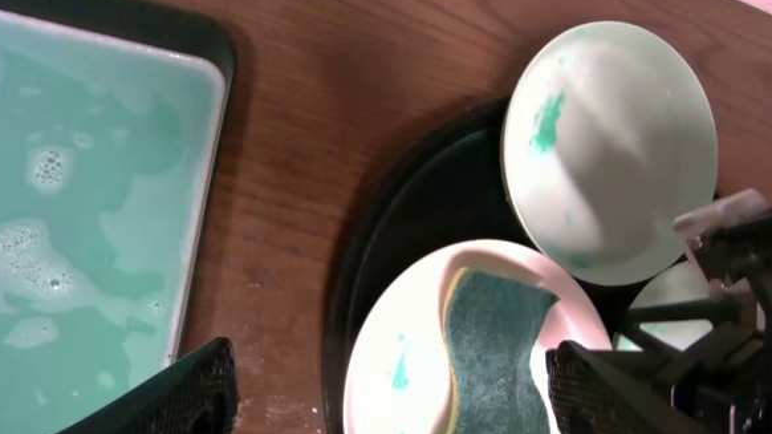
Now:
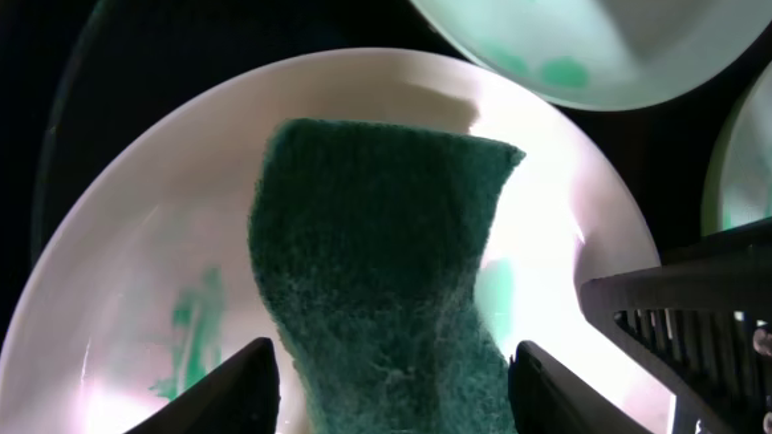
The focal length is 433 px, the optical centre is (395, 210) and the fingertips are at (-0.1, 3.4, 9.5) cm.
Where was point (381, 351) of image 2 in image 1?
[498, 370]
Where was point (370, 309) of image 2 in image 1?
[495, 352]
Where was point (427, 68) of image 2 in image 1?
[524, 254]
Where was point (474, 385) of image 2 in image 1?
[528, 398]
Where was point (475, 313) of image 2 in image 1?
[529, 367]
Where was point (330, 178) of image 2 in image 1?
[488, 297]
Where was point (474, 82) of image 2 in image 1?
[542, 264]
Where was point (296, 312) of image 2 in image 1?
[463, 348]
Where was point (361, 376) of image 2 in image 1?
[487, 379]
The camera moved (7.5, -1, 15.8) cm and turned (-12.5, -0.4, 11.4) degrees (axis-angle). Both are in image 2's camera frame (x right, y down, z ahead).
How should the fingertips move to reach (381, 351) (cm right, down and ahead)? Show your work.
Match in image 1: (498, 370)
Lens distortion: small
Without the rotation = (498, 370) rotated by (12.5, 0.4, -11.4) degrees = (515, 248)
Parallax in x = 515 - 381 = 134 px
Pixels from centre = 515 - 395 = 120 px
Depth = (focal length × move right - pixels from centre × move ahead) / parallax = (433 × 7.5 - 120 × 15.8) / 134 = (3247.5 - 1896) / 134 = 1351.5 / 134 = 10.1 cm
Right of the camera = (x - centre x) × depth / focal length = (381 - 395) × 10.1 / 433 = -0.3 cm
Down from the camera = (y - centre y) × depth / focal length = (351 - 210) × 10.1 / 433 = 3.3 cm
From the fingertips = (right, down, depth) - fingertips = (-0.3, 3.3, 10.1) - (-0.1, 3.4, 9.5) = (-0.2, -0.1, 0.6) cm
Between the fingers? maybe
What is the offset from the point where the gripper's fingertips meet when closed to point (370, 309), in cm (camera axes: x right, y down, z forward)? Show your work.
Match in image 1: (495, 352)
Lens distortion: small
Without the rotation = (495, 352) rotated by (12.5, 0.4, -11.4) degrees = (510, 232)
Parallax in x = 510 - 370 = 140 px
Pixels from centre = 510 - 395 = 115 px
Depth = (focal length × move right - pixels from centre × move ahead) / parallax = (433 × 7.5 - 115 × 15.8) / 140 = (3247.5 - 1817) / 140 = 1430.5 / 140 = 10.2 cm
Right of the camera = (x - centre x) × depth / focal length = (370 - 395) × 10.2 / 433 = -0.6 cm
Down from the camera = (y - centre y) × depth / focal length = (309 - 210) × 10.2 / 433 = 2.3 cm
From the fingertips = (right, down, depth) - fingertips = (-0.6, 2.3, 10.2) - (-0.1, 3.4, 9.5) = (-0.5, -1.1, 0.7) cm
Between the fingers? maybe
